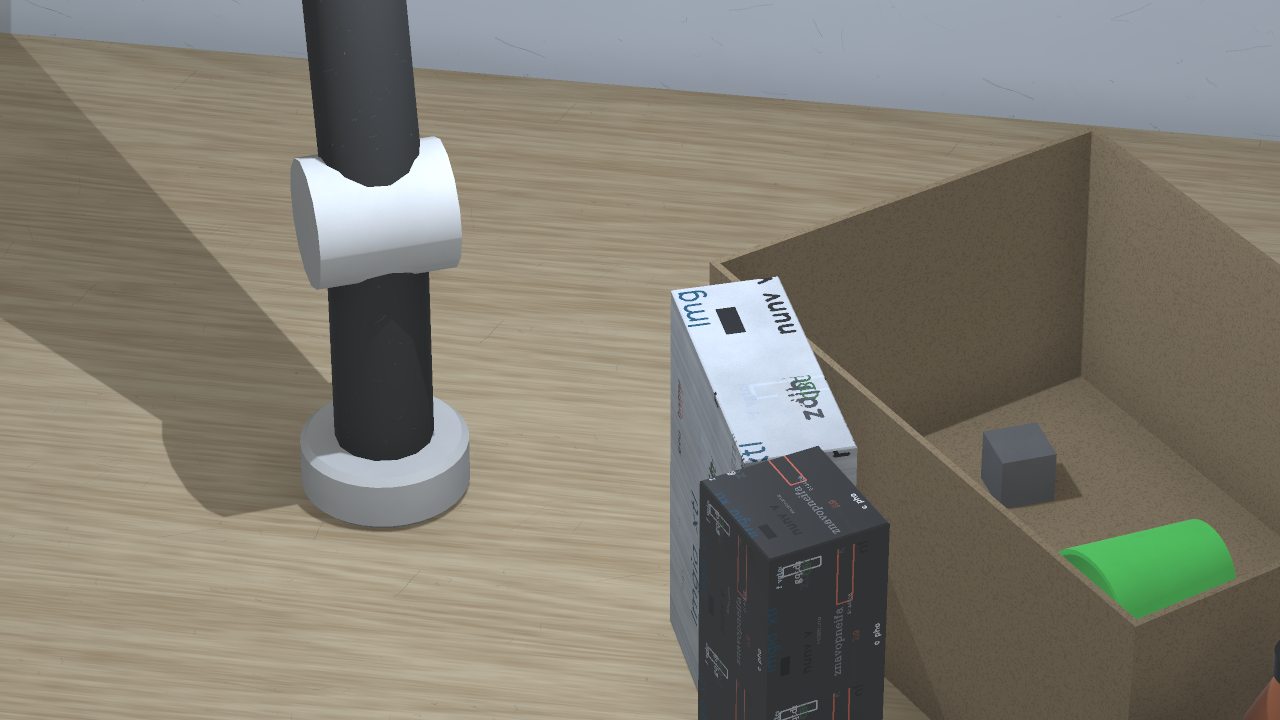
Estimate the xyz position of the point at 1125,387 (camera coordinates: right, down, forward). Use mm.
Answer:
(281, 16, 2700)

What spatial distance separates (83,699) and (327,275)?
0.263 meters

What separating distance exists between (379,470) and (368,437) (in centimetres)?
1.9

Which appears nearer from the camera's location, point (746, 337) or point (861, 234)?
point (746, 337)

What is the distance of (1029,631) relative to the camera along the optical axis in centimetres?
236.3

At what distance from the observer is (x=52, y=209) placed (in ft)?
9.489

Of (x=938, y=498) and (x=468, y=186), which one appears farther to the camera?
(x=468, y=186)

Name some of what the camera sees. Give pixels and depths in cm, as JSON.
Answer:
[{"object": "block", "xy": [1018, 465], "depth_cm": 261.6}]

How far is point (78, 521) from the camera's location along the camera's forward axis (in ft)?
8.620

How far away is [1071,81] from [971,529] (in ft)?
2.102

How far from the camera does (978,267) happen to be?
2.650 metres

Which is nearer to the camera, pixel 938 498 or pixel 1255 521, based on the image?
pixel 938 498

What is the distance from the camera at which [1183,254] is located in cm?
260.4

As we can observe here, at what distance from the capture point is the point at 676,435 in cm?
246.5

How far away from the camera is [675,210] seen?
9.484 ft

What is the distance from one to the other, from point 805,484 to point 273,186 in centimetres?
73.5

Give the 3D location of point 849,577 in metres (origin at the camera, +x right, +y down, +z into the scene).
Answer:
(0.101, 0.105, 2.250)

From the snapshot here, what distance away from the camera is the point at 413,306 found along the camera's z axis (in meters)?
2.566
